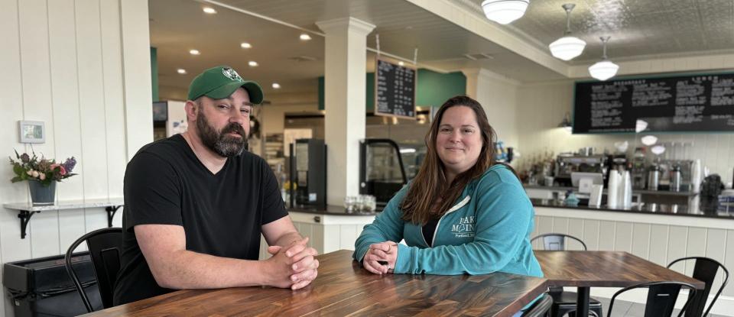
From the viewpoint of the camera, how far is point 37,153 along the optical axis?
2781 mm

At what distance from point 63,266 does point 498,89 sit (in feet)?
20.8

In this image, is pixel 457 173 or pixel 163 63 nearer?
pixel 457 173

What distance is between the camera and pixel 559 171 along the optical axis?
24.6ft

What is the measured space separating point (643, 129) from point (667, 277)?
546cm

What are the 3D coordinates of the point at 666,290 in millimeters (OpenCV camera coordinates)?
(1259, 556, 2039)

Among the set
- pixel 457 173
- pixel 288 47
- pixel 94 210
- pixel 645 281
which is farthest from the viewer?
pixel 288 47

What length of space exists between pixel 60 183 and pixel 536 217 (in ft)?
13.1

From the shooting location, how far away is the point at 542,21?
509 cm

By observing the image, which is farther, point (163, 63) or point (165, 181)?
point (163, 63)

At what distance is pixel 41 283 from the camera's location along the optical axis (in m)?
2.52

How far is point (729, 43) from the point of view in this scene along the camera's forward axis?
5.97 metres

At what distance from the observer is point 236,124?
1630mm

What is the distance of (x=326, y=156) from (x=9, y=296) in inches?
99.7

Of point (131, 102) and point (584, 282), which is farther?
point (131, 102)

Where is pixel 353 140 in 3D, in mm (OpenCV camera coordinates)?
(-122, -167, 4410)

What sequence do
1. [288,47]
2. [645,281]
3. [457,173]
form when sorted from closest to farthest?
[457,173] < [645,281] < [288,47]

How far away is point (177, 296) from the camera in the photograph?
1.27m

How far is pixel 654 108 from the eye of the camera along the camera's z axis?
7.01 metres

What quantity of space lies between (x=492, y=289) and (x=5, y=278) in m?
2.62

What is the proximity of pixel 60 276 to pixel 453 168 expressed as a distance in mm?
2208

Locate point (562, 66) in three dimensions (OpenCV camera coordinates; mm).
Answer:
(2933, -1378, 7281)

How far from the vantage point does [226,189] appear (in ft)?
5.49
